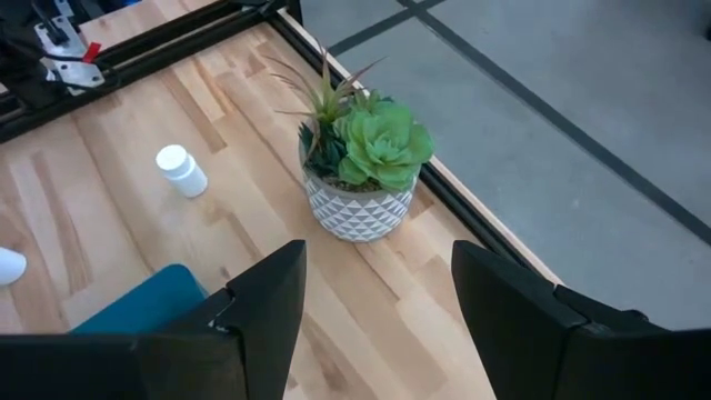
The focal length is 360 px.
Depth estimate for the surface at [602, 148], please. Answer in a sentence. -> The camera sees the surface at [602, 148] at a depth of 155.8 centimeters.
What depth does the camera see the surface at [82, 302] at? Answer in a sentence. -> Along the camera's viewing axis, the surface at [82, 302] is 42.4 centimeters out.
From the camera's viewpoint, is the surface at [383, 195] closer in than the surface at [651, 108]? Answer yes or no. -> yes
Need depth of the surface at [481, 216] from the camera. Answer in a sentence. -> The surface at [481, 216] appears at a camera distance of 46.2 centimeters.
Given the surface at [272, 327] and the surface at [401, 358], return the one farther from the camera. Answer in a sentence. -> Comparing the surface at [272, 327] with the surface at [401, 358], the object at greater depth is the surface at [401, 358].
